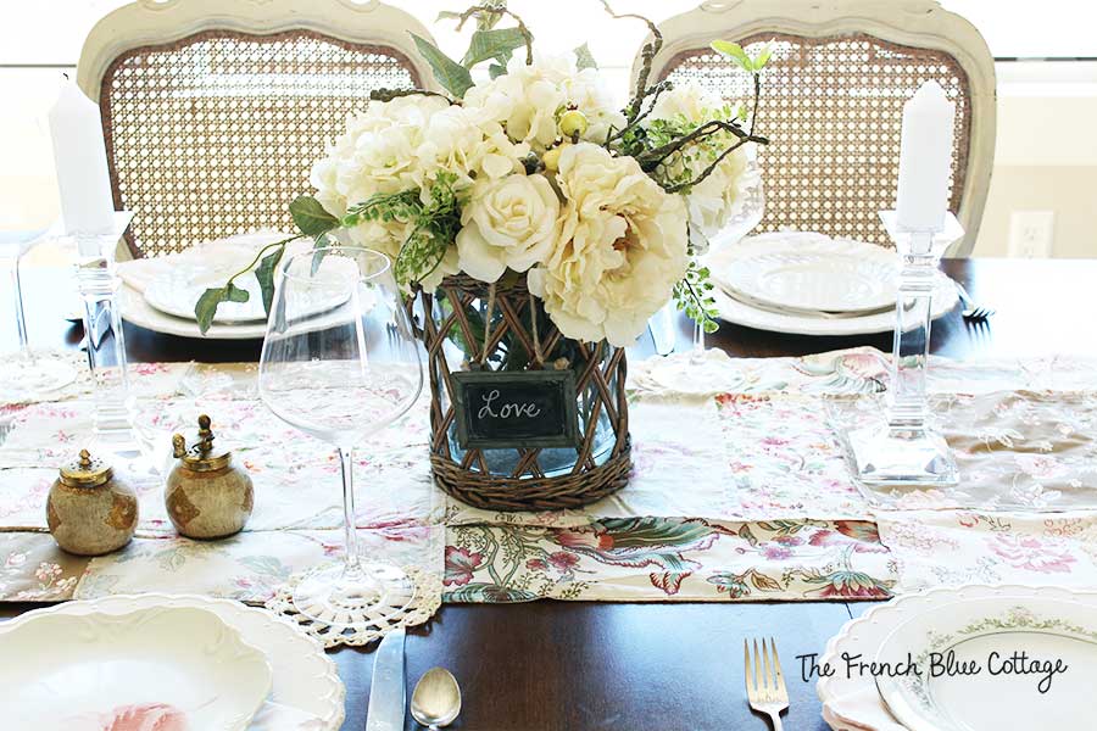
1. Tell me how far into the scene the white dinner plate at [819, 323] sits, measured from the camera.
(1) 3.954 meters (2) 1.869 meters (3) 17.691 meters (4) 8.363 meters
(2)
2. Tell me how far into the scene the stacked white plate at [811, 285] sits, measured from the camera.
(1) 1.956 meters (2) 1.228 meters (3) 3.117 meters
(1)
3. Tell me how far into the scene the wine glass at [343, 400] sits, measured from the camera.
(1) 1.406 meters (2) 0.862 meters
(1)
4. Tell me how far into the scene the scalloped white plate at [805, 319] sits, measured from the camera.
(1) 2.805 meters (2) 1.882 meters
(2)
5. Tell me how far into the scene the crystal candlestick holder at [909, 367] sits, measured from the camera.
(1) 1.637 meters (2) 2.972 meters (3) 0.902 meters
(1)
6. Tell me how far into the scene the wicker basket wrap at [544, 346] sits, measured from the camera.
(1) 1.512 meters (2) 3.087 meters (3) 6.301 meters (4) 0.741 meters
(1)
